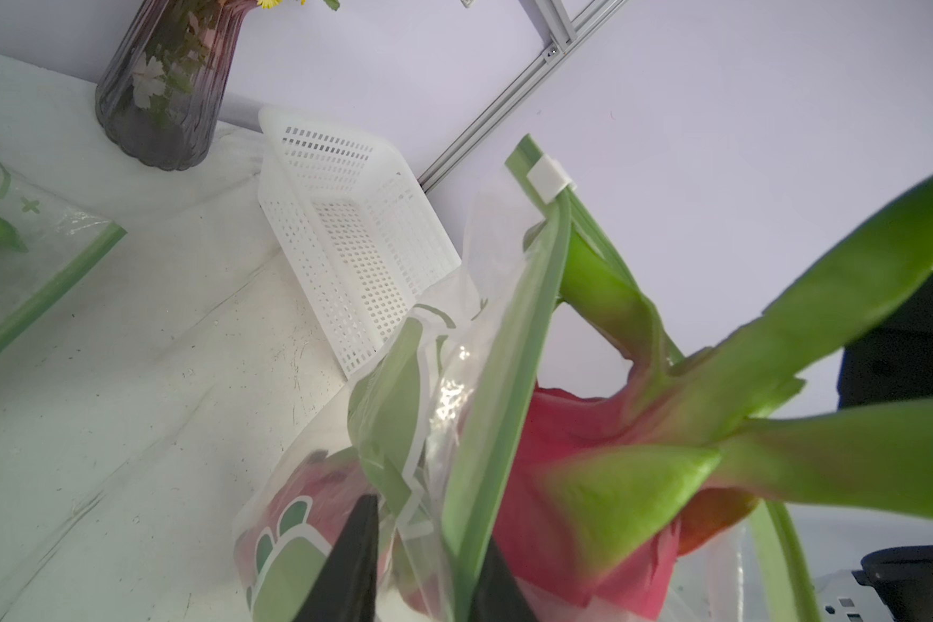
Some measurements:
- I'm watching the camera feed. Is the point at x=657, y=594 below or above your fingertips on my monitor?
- In the photo, the point at x=657, y=594 is below the fingertips.
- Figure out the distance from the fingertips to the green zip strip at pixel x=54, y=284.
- That's about 322 mm.
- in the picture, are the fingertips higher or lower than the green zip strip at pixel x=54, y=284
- In the picture, the fingertips appear lower than the green zip strip at pixel x=54, y=284.
